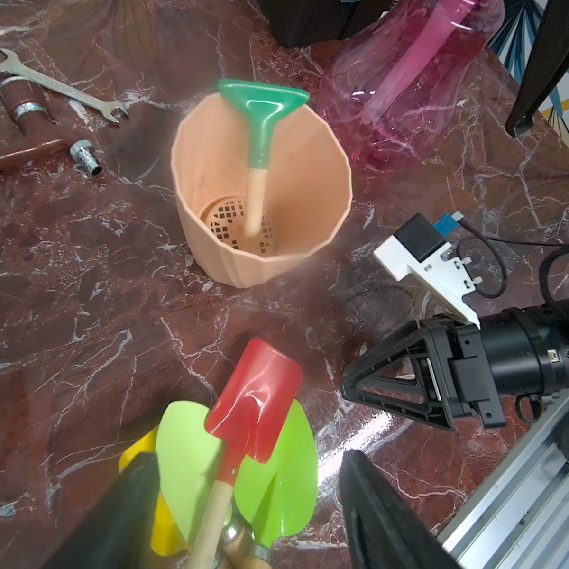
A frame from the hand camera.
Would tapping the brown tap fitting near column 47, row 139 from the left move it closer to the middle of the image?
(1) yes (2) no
(1)
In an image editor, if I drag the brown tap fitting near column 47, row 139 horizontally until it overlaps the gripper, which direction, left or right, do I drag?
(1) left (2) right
(2)
